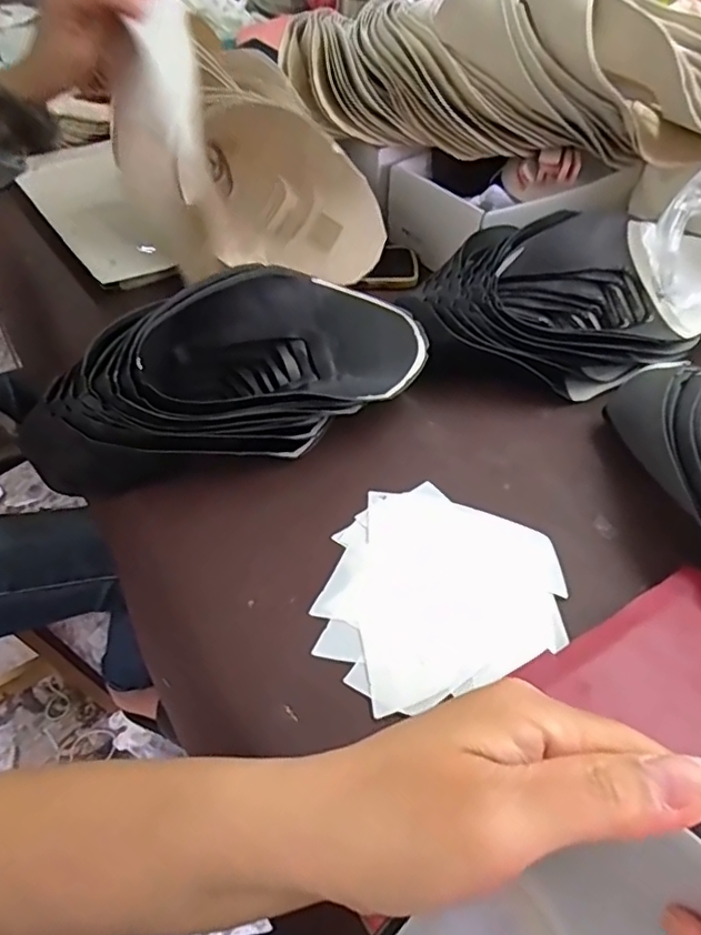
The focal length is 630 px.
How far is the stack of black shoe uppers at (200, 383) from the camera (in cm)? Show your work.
Edges: (22, 424), (429, 345)
Actual size ~ 34.8 cm
Apparent size = sqrt((429 - 22)**2 + (424 - 345)**2) = 415 px
Depth = focal length * actual size / apparent size = 630 * 34.8 / 415 = 52.8 cm
